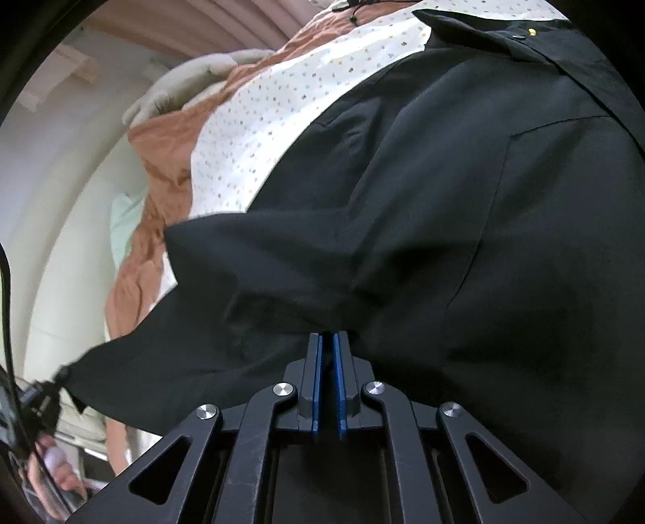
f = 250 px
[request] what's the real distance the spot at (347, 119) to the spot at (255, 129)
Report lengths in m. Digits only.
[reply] 0.230
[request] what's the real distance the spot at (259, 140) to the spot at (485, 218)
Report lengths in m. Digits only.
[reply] 0.333
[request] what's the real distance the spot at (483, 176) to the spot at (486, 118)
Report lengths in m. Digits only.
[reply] 0.049
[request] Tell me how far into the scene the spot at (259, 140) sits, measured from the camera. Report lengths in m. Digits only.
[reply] 0.323
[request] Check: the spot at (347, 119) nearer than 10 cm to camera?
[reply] no
